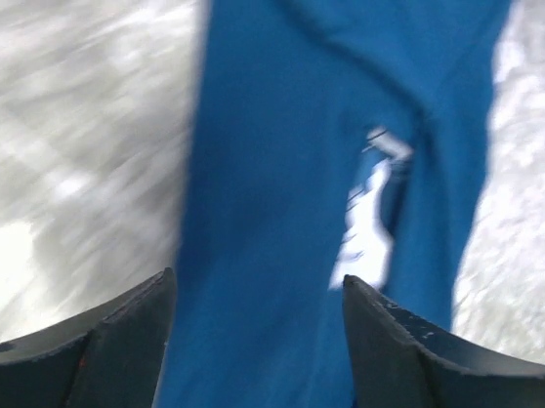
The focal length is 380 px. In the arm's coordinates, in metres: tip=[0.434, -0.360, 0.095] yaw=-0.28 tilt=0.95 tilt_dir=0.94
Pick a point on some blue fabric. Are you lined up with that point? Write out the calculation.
Blue fabric: pixel (304, 75)
Going straight down, the gripper lands at: (210, 266)
Error right in the picture ≈ 0.056 m
Error up in the picture ≈ 0.114 m
Picture right, in the arm's axes = (cos(yaw), sin(yaw)) = (cos(-0.28), sin(-0.28)) = (0.961, -0.276)
Picture up, in the arm's axes = (-sin(yaw), cos(yaw)) = (0.276, 0.961)
Move = error right · picture right + error up · picture up = 0.056 · (0.961, -0.276) + 0.114 · (0.276, 0.961) = (0.085, 0.094) m
New position = tip + move = (0.434, -0.360) + (0.085, 0.094) = (0.519, -0.266) m
Distance to move = √(0.085² + 0.094²) = 0.127 m
Lined up (within 0.02 m)? 0.127 ≥ 0.02, so no
